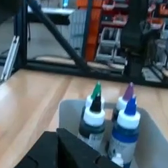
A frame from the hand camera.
- distance from camera to the surface at (0, 10): 30.1 cm
- distance from camera to the surface at (79, 2): 262.4 cm
- distance from camera to the surface at (137, 31): 63.0 cm
- distance from camera to the surface at (83, 85): 64.0 cm
- distance from camera to the surface at (111, 148): 32.0 cm
- distance from camera to the surface at (141, 141): 34.8 cm
- camera depth of the surface at (16, 128): 40.1 cm
- the surface at (83, 85) distance from the surface at (111, 148): 33.5 cm
